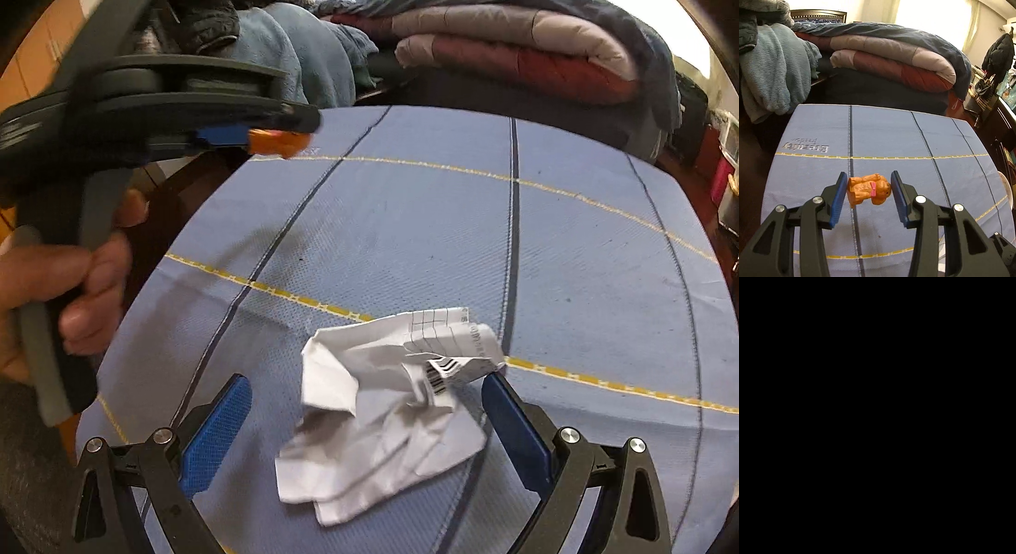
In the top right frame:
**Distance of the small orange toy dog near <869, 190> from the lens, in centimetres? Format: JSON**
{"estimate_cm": 10.5}

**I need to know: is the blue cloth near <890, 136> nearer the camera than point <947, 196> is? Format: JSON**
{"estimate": false}

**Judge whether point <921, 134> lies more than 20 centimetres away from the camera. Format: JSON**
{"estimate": true}

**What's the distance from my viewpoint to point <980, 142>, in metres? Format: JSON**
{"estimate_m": 0.343}

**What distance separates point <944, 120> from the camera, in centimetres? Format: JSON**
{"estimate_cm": 36.6}

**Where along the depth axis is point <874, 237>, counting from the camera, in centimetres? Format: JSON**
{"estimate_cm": 13.5}

